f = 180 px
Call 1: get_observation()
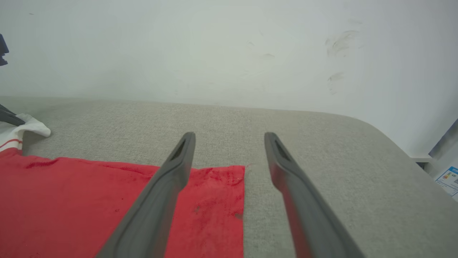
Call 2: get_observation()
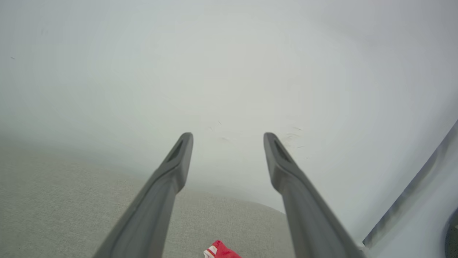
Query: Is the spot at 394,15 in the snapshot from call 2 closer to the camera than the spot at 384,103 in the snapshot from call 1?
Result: Yes.
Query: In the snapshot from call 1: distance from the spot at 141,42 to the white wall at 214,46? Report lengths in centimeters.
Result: 20.0
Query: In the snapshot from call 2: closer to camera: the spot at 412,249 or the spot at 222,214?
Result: spot at 222,214
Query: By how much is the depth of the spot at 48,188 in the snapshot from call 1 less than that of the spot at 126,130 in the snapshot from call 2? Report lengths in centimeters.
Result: 37.4
